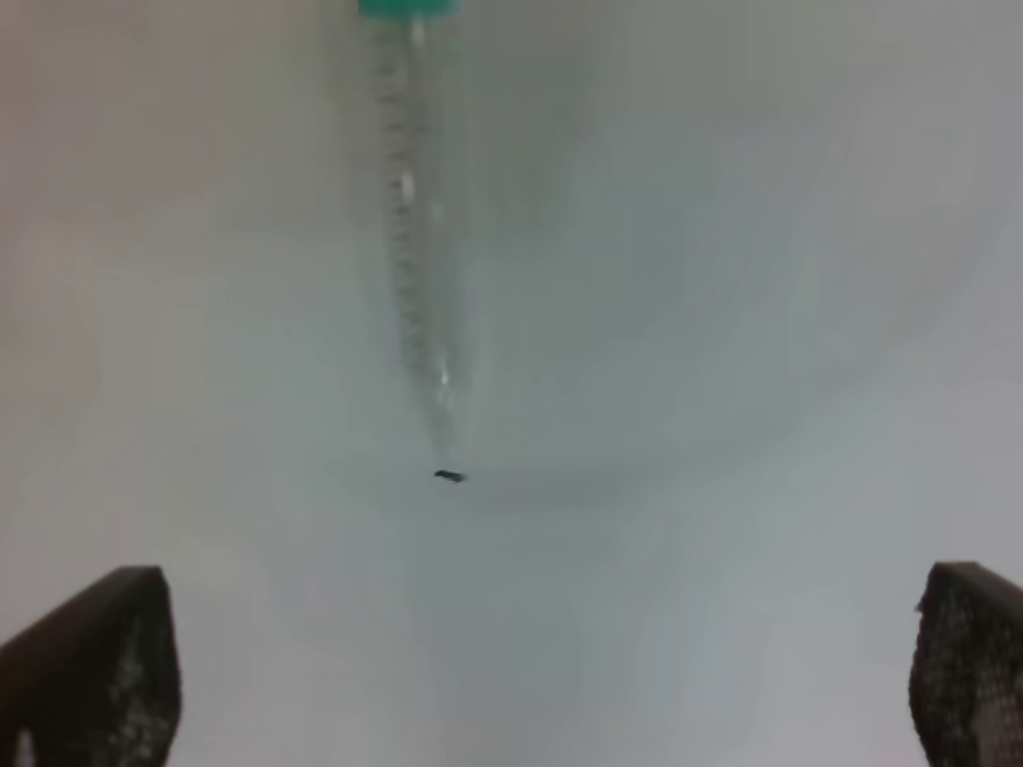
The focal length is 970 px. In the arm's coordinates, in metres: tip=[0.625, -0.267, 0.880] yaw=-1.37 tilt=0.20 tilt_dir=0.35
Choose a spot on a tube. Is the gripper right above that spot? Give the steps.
Tube: at (419, 240)
Spot straight below the gripper: (522, 391)
Offset right in the image ≈ -0.027 m
Offset up in the image ≈ 0.039 m
Image right, in the arm's axes = (cos(yaw), sin(yaw)) = (cos(-1.37), sin(-1.37)) = (0.199, -0.980)
Image up, in the arm's axes = (-sin(yaw), cos(yaw)) = (0.980, 0.199)
Move = offset right · image right + offset up · image up = -0.027 · (0.199, -0.980) + 0.039 · (0.980, 0.199) = (0.033, 0.034) m
Target = tip + move = (0.625, -0.267) + (0.033, 0.034) = (0.658, -0.233) m
Length of the move = √(0.033² + 0.034²) = 0.047 m
Lined up (within 0.02 m)? 0.047 ≥ 0.02, so no
